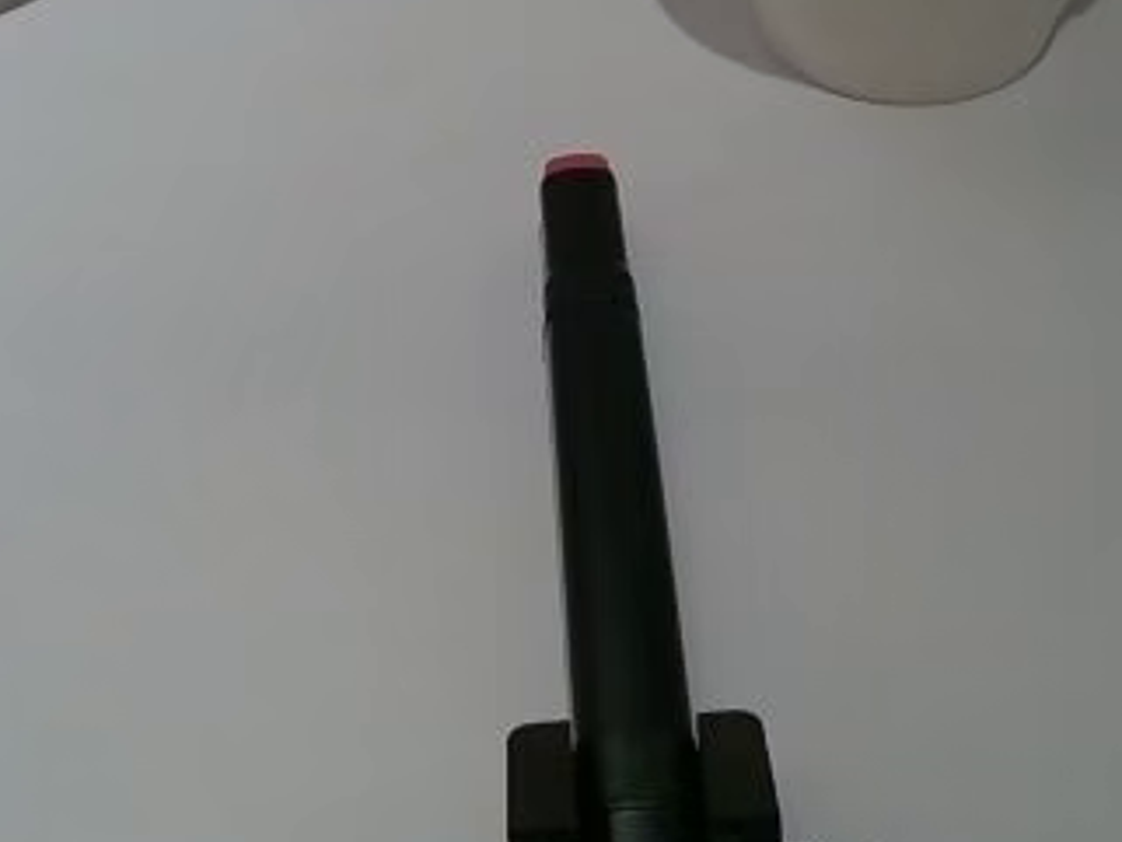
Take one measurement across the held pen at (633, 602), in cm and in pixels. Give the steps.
Actual size ≈ 1.4 cm
Edge pixels: (565, 608), (677, 599)
Size in the image = √((677 − 565)² + (608 − 599)²) = 112 px
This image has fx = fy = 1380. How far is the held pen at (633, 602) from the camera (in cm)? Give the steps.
Distance from the camera = focal length × actual size / size in the image = 1380 × 1.4 / 112 = 17.2 cm
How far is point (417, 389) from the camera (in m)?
0.229
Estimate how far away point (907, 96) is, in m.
0.266
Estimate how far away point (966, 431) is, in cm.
22.0
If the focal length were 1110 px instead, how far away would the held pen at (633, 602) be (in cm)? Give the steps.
Distance from the camera = focal length × actual size / size in the image = 1110 × 1.4 / 112 = 13.9 cm
